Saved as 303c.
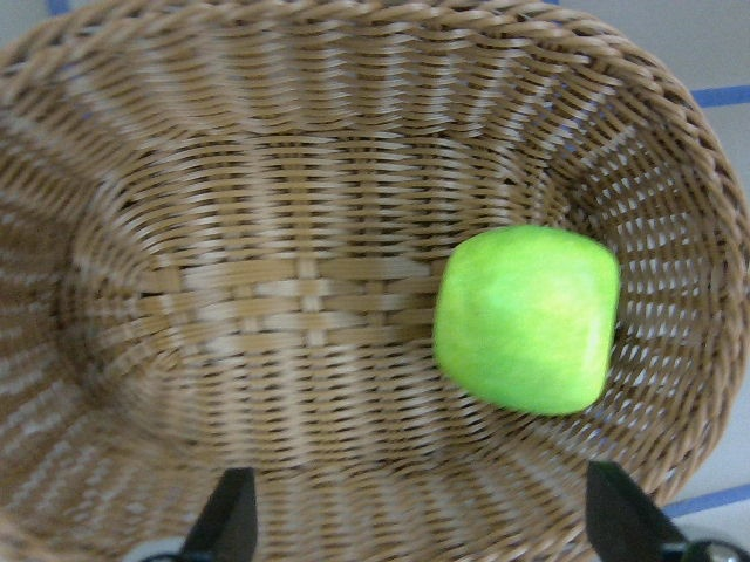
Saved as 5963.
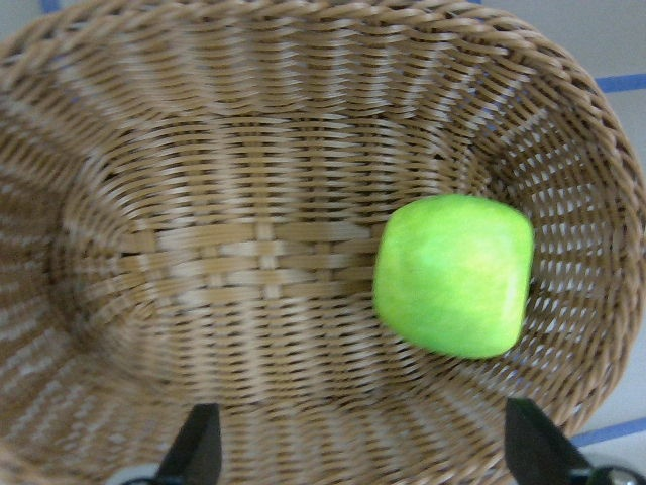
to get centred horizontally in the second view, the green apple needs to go left.
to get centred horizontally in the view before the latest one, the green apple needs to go left.
